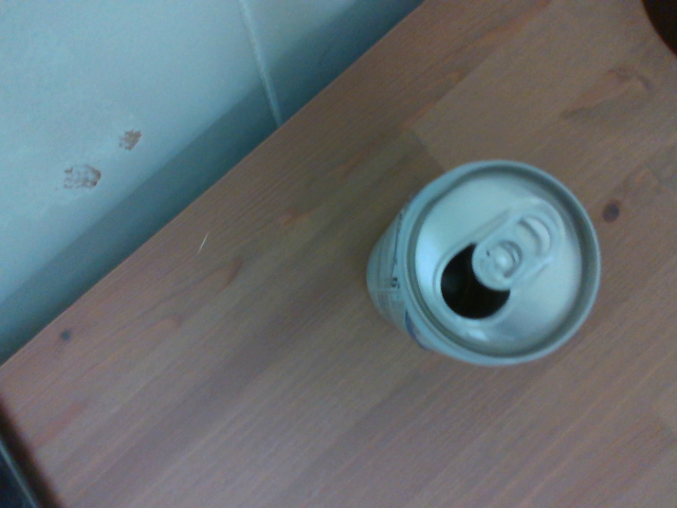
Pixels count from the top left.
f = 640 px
What's the distance to the spot at (547, 155) from the camera position (inches)?
13.1
At what distance from the camera does the spot at (176, 242) appear (inches)?
12.8
distance camera the spot at (321, 351)
Measure in inches.
12.6
distance camera the spot at (351, 486)
Measure in inches.
12.2
